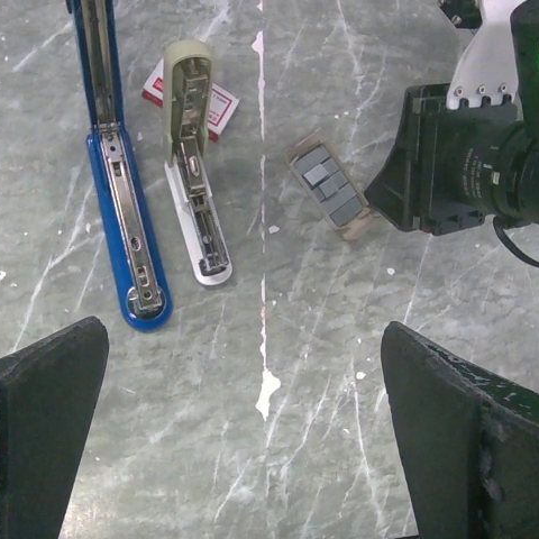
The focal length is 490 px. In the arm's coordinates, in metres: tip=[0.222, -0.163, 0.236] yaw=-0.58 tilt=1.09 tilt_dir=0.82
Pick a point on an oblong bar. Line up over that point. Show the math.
Oblong bar: pixel (193, 168)
Spot straight below the gripper: (159, 344)
Error right in the picture ≈ 0.013 m
Error up in the picture ≈ 0.123 m
Picture right, in the arm's axes = (cos(yaw), sin(yaw)) = (cos(-0.58), sin(-0.58)) = (0.836, -0.548)
Picture up, in the arm's axes = (-sin(yaw), cos(yaw)) = (0.548, 0.836)
Move = error right × picture right + error up × picture up = 0.013 × (0.836, -0.548) + 0.123 × (0.548, 0.836) = (0.078, 0.096) m
Goal = tip + move = (0.222, -0.163) + (0.078, 0.096) = (0.300, -0.067) m
Length of the move = √(0.078² + 0.096²) = 0.124 m
Lined up to begin with (within 0.02 m)? 0.124 ≥ 0.02, so no
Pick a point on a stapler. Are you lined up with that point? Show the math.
Stapler: pixel (124, 225)
Spot straight below the gripper: (159, 344)
Error right in the picture ≈ -0.032 m
Error up in the picture ≈ 0.082 m
Picture right, in the arm's axes = (cos(yaw), sin(yaw)) = (cos(-0.58), sin(-0.58)) = (0.836, -0.548)
Picture up, in the arm's axes = (-sin(yaw), cos(yaw)) = (0.548, 0.836)
Move = error right × picture right + error up × picture up = -0.032 × (0.836, -0.548) + 0.082 × (0.548, 0.836) = (0.018, 0.086) m
Goal = tip + move = (0.222, -0.163) + (0.018, 0.086) = (0.240, -0.077) m
Length of the move = √(0.018² + 0.086²) = 0.088 m
Lined up (within 0.02 m)? 0.088 ≥ 0.02, so no
